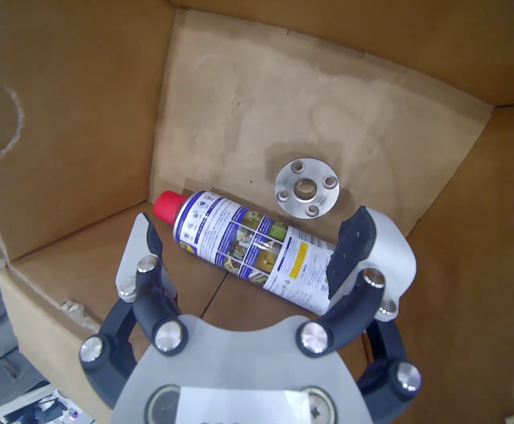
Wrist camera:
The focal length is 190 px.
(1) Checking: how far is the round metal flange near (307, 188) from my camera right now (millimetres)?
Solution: Around 171 millimetres.
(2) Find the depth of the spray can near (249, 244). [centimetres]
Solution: Somewhere near 16.1 centimetres.
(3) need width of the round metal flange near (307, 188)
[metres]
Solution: Somewhere near 0.055 metres.
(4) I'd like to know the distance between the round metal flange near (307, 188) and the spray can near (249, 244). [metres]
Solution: approx 0.071 metres
